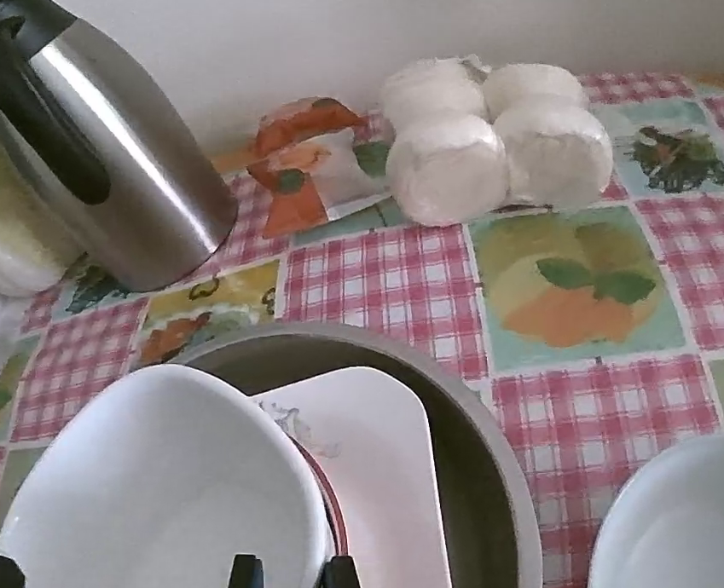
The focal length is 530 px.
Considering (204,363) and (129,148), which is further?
(129,148)

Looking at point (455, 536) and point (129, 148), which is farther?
point (129, 148)

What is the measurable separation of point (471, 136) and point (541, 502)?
202 millimetres

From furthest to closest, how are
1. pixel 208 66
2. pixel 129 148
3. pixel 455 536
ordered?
pixel 208 66 > pixel 129 148 > pixel 455 536

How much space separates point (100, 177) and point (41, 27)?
4.74 inches

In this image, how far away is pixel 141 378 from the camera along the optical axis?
0.154m

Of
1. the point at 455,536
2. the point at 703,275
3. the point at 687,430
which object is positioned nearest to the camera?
the point at 455,536

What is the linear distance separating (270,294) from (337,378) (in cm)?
14.4

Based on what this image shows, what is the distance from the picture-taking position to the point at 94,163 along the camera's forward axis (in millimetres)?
273

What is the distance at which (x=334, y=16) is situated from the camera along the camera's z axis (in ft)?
1.427

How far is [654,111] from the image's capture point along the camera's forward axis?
381mm

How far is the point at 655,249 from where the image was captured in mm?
292

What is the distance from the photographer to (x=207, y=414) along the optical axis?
15.1 centimetres

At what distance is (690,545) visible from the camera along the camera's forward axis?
167mm

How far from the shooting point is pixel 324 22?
0.439 meters

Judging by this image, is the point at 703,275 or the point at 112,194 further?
the point at 112,194

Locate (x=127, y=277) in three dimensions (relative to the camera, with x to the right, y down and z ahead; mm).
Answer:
(-186, -20, 395)

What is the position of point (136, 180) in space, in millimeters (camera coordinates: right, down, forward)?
(-152, -87, 340)

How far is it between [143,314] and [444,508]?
294mm

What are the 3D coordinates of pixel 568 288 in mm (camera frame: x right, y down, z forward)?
(120, -9, 290)

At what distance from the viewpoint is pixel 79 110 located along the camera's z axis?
293 mm

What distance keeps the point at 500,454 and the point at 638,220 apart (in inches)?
8.46

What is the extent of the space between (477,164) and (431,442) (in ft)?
0.592
